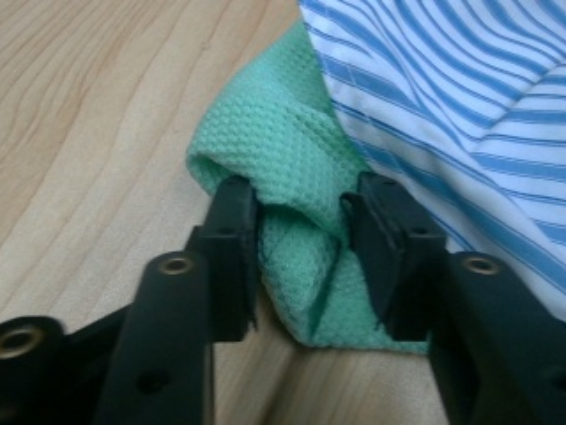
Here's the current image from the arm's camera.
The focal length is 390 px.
- Need depth of the striped cloth at pixel (506,107) from the camera.
A: 12 cm B: 6 cm C: 3 cm
- A
- Estimate the true distance between the green cloth at pixel (275,131) and the striped cloth at pixel (506,107).
A: 5 cm B: 13 cm C: 3 cm D: 8 cm
- D
- Estimate, in the real 3D scene, the distance from the surface at (163,197) to the surface at (131,149). In cm, please. No need to be exact.
- 2 cm.
- what is distance between the surface at (103,66) and the surface at (296,115)
A: 9 cm B: 3 cm C: 5 cm
- A
